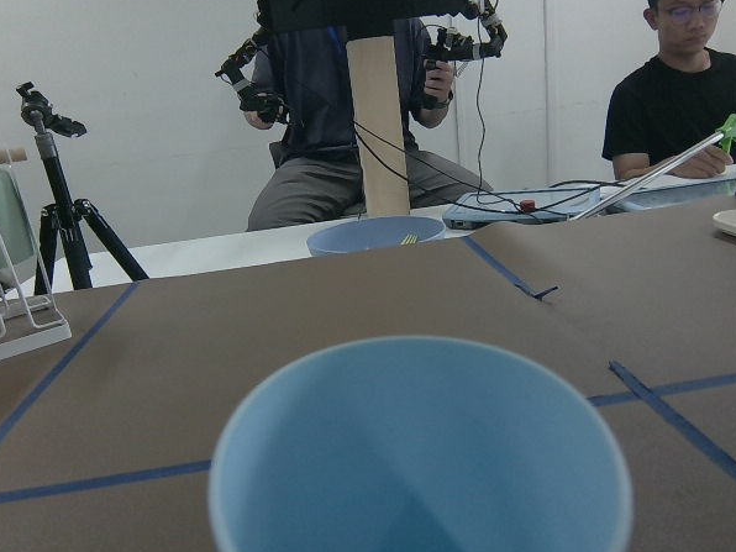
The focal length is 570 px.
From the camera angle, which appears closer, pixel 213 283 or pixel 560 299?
pixel 560 299

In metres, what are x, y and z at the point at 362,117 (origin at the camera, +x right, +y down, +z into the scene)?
(-0.012, -0.341, 1.235)

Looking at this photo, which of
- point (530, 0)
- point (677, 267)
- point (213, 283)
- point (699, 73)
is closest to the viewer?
point (677, 267)

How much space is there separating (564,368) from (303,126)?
140.5cm

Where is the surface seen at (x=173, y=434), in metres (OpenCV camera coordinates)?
(-0.120, 0.098, 0.357)

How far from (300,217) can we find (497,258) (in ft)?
2.95

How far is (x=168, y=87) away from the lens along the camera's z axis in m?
2.33

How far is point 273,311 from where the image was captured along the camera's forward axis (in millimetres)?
538

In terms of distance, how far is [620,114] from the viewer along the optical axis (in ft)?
5.52

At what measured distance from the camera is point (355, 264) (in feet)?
2.12

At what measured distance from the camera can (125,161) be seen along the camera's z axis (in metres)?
2.39

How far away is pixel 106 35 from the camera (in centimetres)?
223.9

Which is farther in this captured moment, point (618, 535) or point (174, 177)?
point (174, 177)

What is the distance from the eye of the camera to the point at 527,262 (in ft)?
1.93

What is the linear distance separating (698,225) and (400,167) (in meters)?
0.72

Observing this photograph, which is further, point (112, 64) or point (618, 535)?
point (112, 64)

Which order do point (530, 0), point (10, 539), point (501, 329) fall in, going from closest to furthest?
point (10, 539)
point (501, 329)
point (530, 0)

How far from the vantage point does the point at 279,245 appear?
1207 mm

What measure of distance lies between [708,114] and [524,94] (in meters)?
1.01

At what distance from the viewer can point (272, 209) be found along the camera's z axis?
142.3 centimetres

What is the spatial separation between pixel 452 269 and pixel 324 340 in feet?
0.62

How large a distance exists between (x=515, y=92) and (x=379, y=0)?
5.015ft

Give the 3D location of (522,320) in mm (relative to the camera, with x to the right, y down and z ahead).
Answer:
(123, 35, 456)
